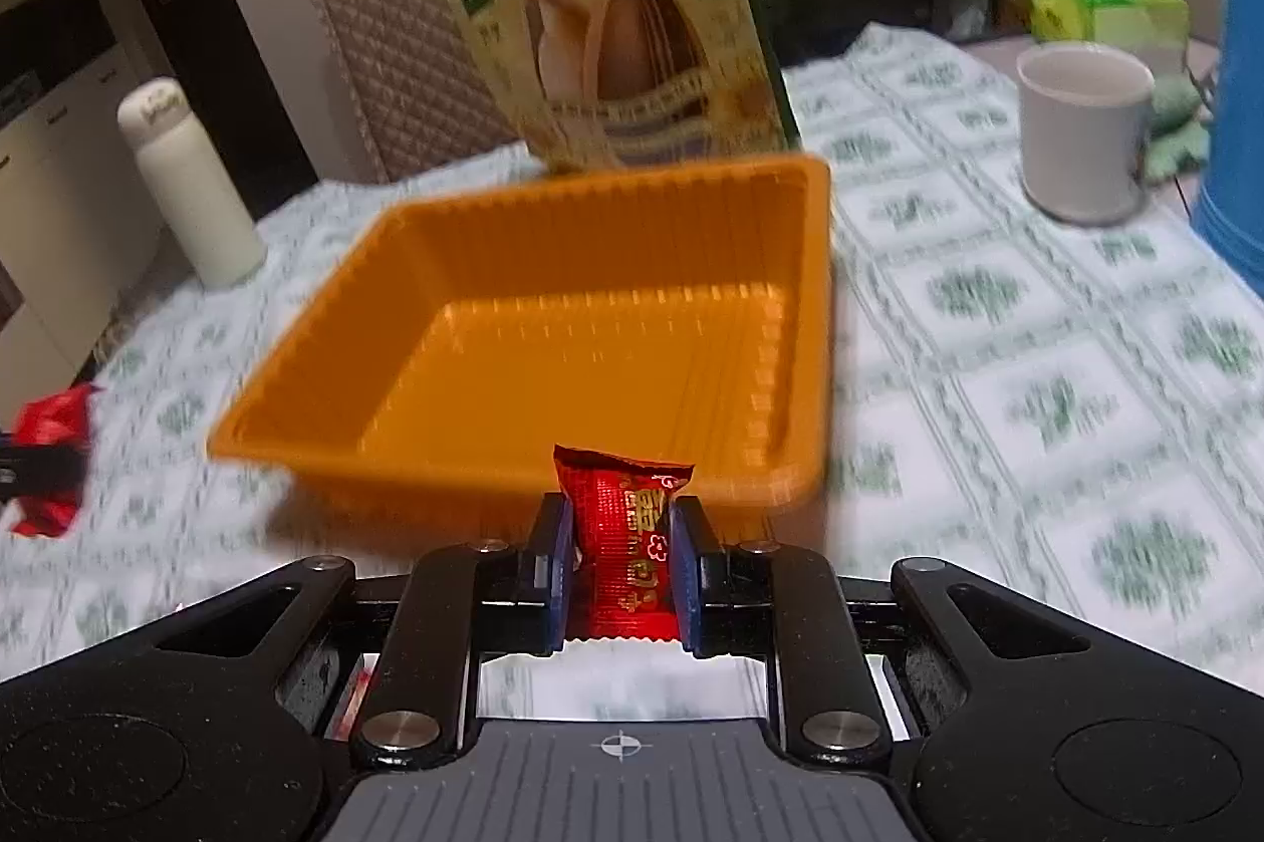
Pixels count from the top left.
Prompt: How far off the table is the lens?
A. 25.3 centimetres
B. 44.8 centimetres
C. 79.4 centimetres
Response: A. 25.3 centimetres

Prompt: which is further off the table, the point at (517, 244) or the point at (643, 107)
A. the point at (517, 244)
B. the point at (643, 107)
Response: B. the point at (643, 107)

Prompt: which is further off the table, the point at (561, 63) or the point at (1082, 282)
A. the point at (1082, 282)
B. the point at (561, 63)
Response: B. the point at (561, 63)

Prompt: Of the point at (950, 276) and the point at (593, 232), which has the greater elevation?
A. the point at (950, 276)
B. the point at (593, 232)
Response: B. the point at (593, 232)

